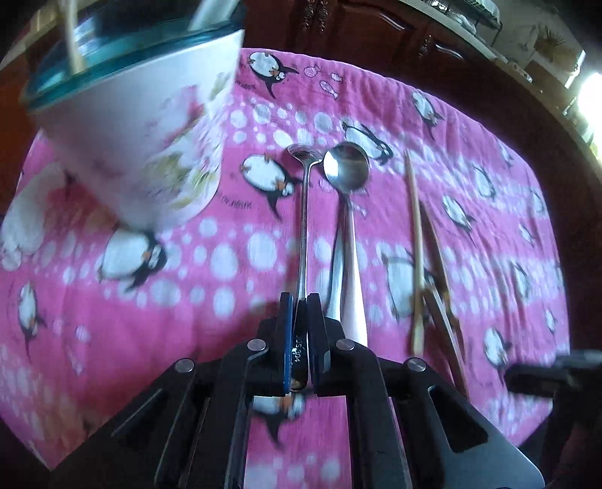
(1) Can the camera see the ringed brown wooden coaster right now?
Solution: No.
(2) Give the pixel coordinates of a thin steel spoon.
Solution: 303,211
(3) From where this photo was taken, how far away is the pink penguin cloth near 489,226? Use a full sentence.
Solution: Along the camera's viewing axis, the pink penguin cloth near 489,226 is 20.3 centimeters out.
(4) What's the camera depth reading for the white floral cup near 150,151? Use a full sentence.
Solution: Seen from the camera, the white floral cup near 150,151 lies at a depth of 7.4 centimeters.
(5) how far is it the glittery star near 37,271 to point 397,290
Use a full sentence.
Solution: I can't answer that: there isn't a glittery star in the photo.
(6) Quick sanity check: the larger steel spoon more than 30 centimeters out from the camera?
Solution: No.
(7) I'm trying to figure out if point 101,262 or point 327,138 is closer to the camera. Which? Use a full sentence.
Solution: Between point 101,262 and point 327,138, the one more in the foreground is point 101,262.
